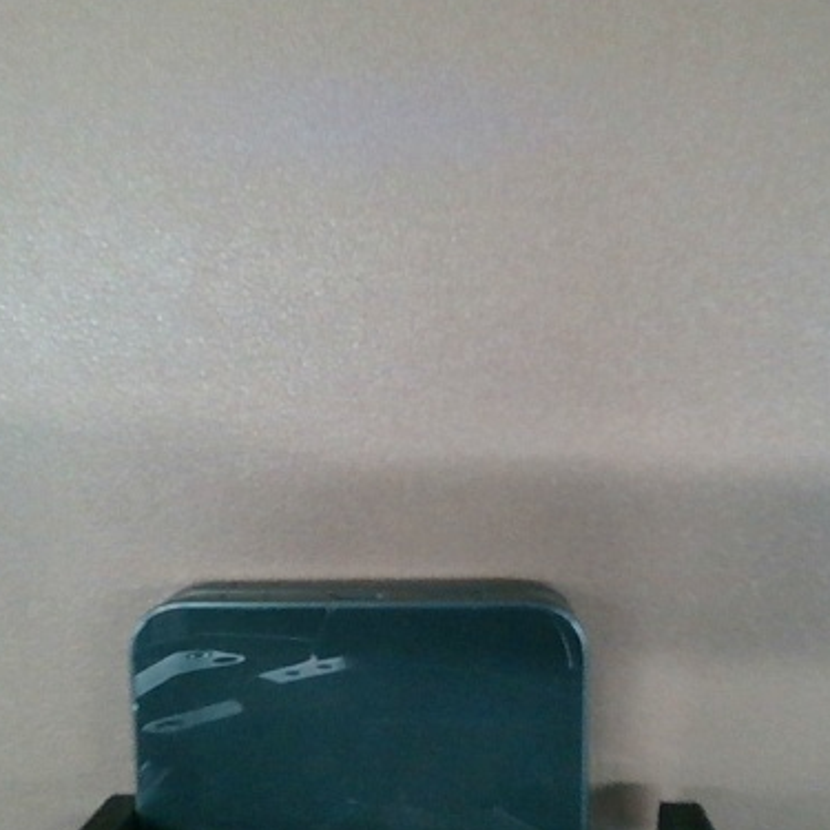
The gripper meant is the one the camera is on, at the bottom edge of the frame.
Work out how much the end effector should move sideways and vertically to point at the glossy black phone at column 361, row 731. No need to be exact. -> I'd say 0 inches left and 1 inch up.
